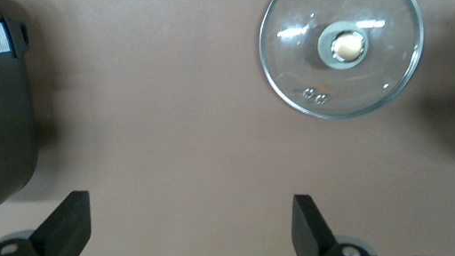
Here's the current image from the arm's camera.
Q: What side-to-side motion aligns the claw with the lid @ (341, 30)?
[a] right 19.0 cm
[b] left 19.0 cm
A: a
Q: Given the gripper's current pointing direction, how far ahead of the fingertips is the lid @ (341, 30)?
[a] 18.3 cm
[b] 59.3 cm
[c] 33.0 cm
A: c
Q: Going by the picture from the wrist, should the gripper shift up or shift down to point at the lid @ (341, 30)?
[a] up
[b] down
A: a
